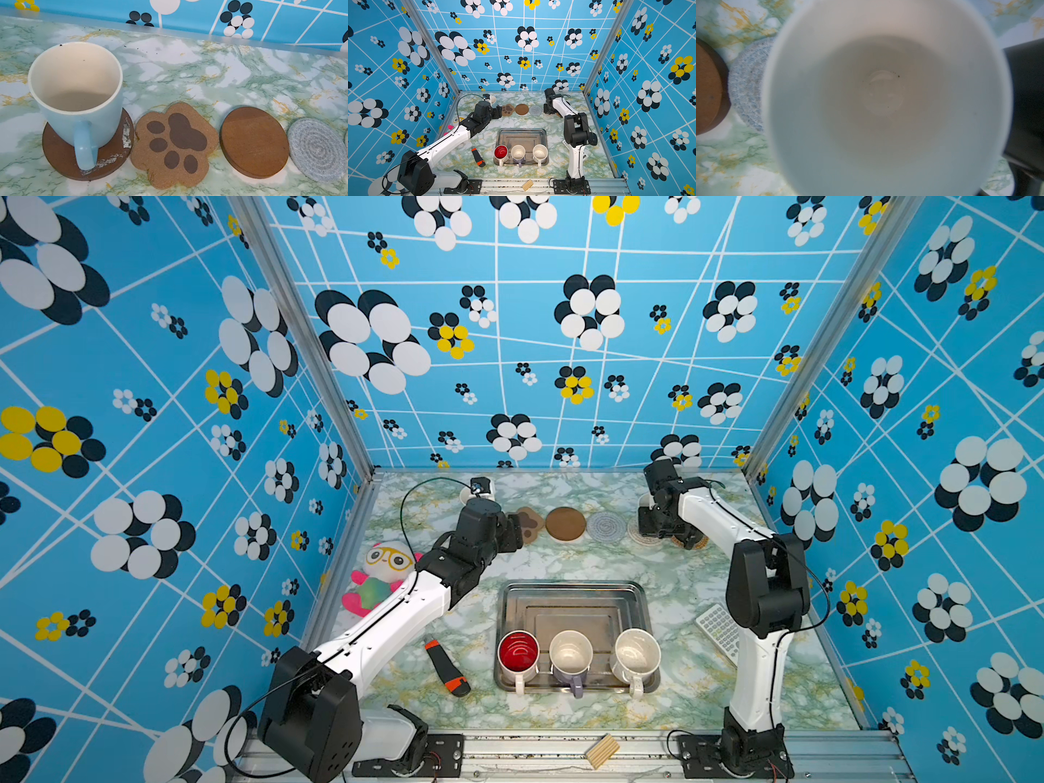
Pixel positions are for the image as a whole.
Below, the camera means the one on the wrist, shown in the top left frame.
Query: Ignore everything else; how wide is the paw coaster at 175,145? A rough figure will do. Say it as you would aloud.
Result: One hundred twenty-three millimetres
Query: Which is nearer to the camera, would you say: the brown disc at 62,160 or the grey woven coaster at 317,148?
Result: The brown disc
